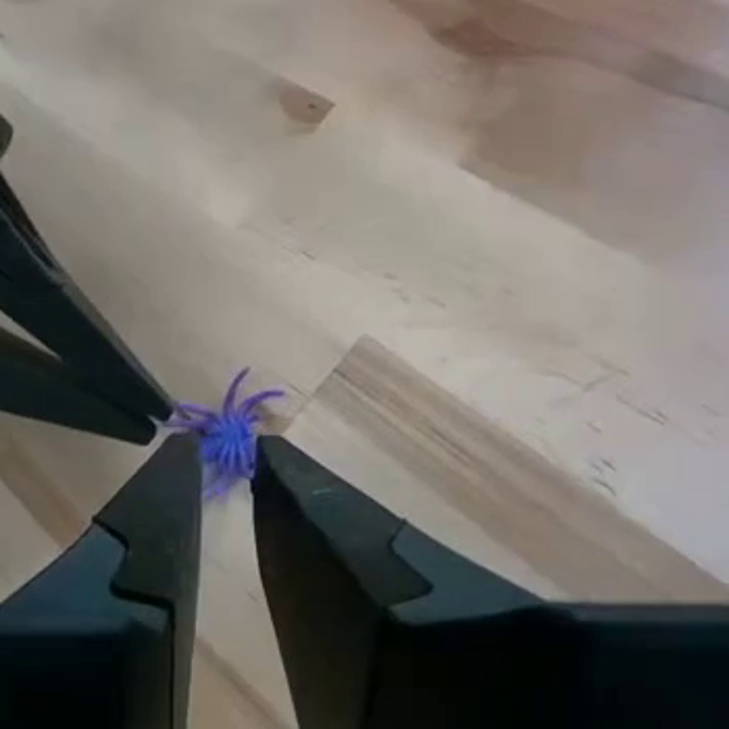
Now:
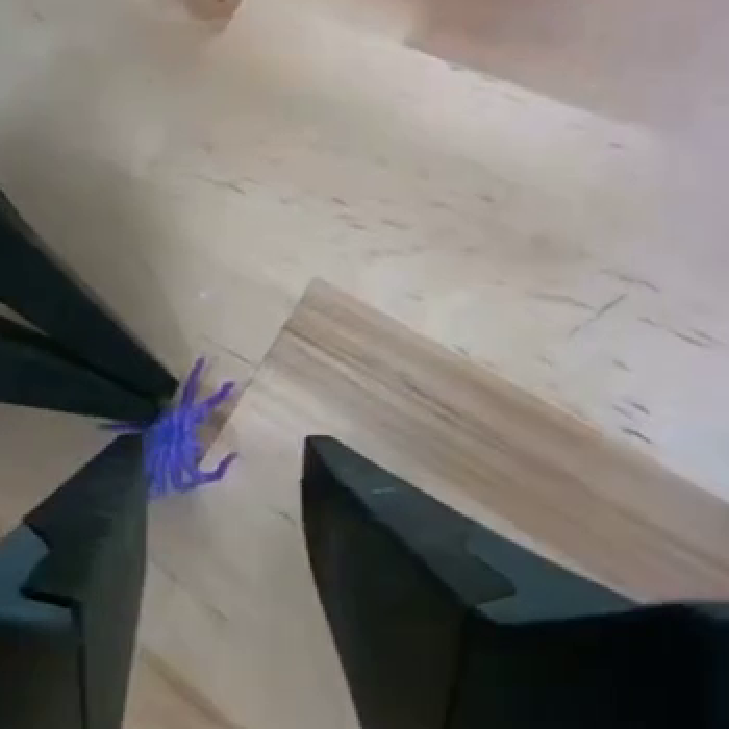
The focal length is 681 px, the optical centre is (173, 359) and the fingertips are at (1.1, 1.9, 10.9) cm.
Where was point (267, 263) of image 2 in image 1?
[327, 318]
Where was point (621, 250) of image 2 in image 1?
[606, 344]
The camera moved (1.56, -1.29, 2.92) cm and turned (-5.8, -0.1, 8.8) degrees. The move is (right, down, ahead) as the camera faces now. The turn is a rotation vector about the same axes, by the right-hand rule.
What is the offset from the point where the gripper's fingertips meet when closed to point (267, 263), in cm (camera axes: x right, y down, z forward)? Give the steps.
Same point in image 1: (327, 318)
Lens distortion: small
Corrected for the turn = (327, 318) rotated by (5.8, 0.1, -8.8) degrees = (317, 225)
Shift in x = 317 - 267 = 50 px
Pixels from centre = 317 - 173 = 144 px
Depth = (focal length * move right - pixels from centre * move ahead) / shift = (681 * 1.56 - 144 * 2.92) / 50 = (1062.36 - 420.48) / 50 = 641.88 / 50 = 12.8 cm
Right of the camera = (x - centre x) * depth / focal length = (267 - 173) * 12.8 / 681 = 1.8 cm
Down from the camera = (y - centre y) * depth / focal length = (263 - 359) * 12.8 / 681 = -1.8 cm
From the fingertips = (right, down, depth) - fingertips = (1.8, -1.8, 12.8) - (1.1, 1.9, 10.9) = (0.7, -3.7, 1.9) cm
Would closing now pinch that exact spot? no
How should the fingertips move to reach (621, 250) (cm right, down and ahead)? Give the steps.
Same point in image 1: (606, 344)
Lens distortion: small
Corrected for the turn = (606, 344) rotated by (5.8, 0.1, -8.8) degrees = (600, 207)
Shift in y = 207 - 250 = -43 px
Pixels from centre = 207 - 359 = -152 px
Depth = (focal length * move down - pixels from centre * move ahead) / shift = (681 * (-1.29) - (-152) * 2.92) / (-43) = (-878.49 - (-443.84)) / (-43) = -434.65 / (-43) = 10.1 cm
Right of the camera = (x - centre x) * depth / focal length = (621 - 173) * 10.1 / 681 = 6.6 cm
Down from the camera = (y - centre y) * depth / focal length = (250 - 359) * 10.1 / 681 = -1.6 cm
From the fingertips = (right, down, depth) - fingertips = (6.6, -1.6, 10.1) - (1.1, 1.9, 10.9) = (5.5, -3.5, -0.8) cm
Would closing now pinch that exact spot? no
